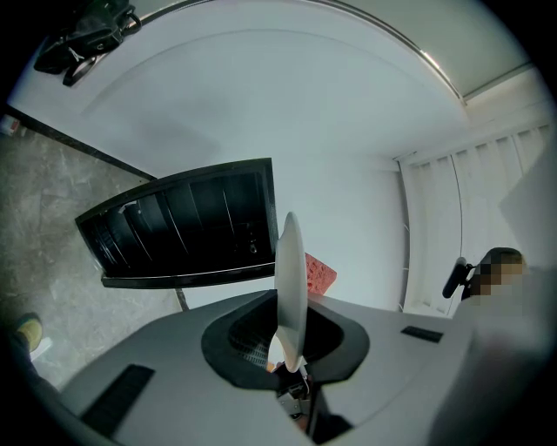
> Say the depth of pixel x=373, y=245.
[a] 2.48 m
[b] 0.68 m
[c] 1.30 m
c
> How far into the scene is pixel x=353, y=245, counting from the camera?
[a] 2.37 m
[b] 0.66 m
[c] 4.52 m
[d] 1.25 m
d
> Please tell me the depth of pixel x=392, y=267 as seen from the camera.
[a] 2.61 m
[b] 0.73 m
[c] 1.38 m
c
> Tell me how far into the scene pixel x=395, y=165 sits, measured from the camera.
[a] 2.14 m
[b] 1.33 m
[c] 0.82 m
b
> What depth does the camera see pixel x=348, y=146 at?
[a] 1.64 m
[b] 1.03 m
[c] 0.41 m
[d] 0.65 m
b
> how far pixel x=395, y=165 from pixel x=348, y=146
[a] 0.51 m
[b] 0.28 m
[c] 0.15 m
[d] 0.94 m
d
